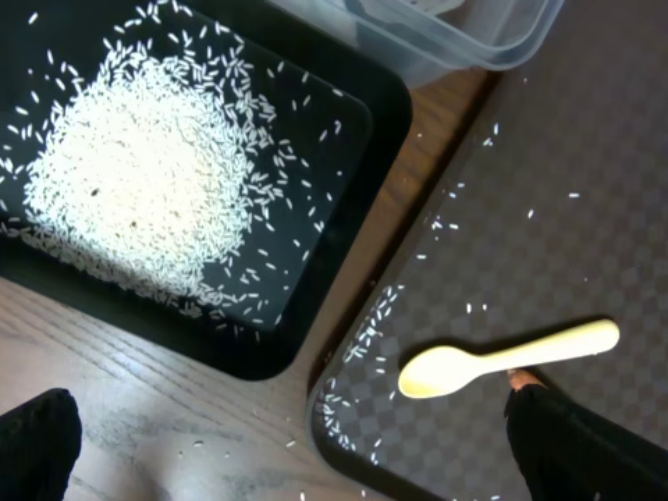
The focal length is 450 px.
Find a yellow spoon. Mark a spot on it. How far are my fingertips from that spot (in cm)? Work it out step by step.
Where the fingertips would meet: at (285, 411), depth ≈ 9.5 cm
Yellow spoon: at (443, 369), depth ≈ 29.9 cm
Forward = object depth - fingertip depth = 29.9 - 9.5 = 20.4 cm
Right of the fingertips ≈ 10.3 cm
Down from the fingertips ≈ 4.5 cm
Straight-line distance = √(forward² + right² + down²) = √(20.4² + 10.3² + 4.5²) = 23.3 cm
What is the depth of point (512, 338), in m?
0.305
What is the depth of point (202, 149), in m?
0.269
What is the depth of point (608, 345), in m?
0.305
